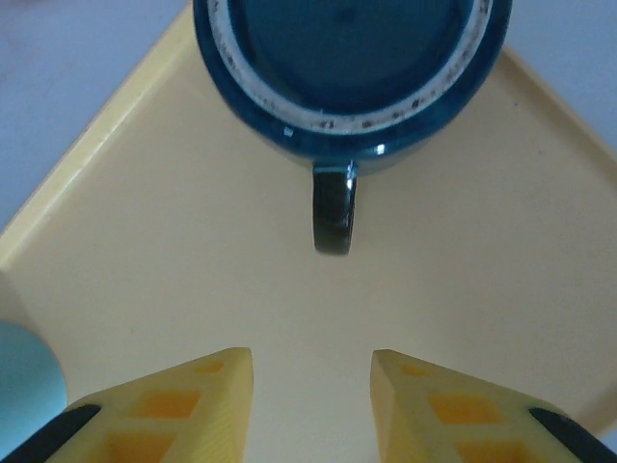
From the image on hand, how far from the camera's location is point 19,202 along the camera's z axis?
20.6cm

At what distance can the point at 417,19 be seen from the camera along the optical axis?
95 millimetres

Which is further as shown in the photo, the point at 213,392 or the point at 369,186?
the point at 369,186

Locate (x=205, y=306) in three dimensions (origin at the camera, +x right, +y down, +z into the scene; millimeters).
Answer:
(-53, 39, 197)

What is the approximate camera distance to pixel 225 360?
0.270 ft

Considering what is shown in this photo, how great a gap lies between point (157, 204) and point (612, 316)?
0.225 m

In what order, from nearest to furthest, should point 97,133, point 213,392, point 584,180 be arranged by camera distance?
point 213,392
point 584,180
point 97,133

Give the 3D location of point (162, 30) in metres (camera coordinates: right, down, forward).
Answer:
(-0.071, -0.100, 0.186)

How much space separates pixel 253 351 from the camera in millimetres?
197

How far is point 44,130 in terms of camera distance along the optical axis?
199mm

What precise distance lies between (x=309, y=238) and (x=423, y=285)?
0.195 feet

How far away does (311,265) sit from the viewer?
0.618 ft

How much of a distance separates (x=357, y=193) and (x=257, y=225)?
0.168ft

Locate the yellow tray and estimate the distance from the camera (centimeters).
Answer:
(192,241), 19.4 centimeters

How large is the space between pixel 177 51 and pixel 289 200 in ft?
0.296

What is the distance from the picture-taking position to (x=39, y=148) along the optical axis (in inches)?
7.90

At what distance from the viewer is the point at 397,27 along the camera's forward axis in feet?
0.317

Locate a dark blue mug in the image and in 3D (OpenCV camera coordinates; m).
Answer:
[348,48], at (0.011, -0.048, 0.100)

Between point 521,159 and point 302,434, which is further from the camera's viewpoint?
point 302,434
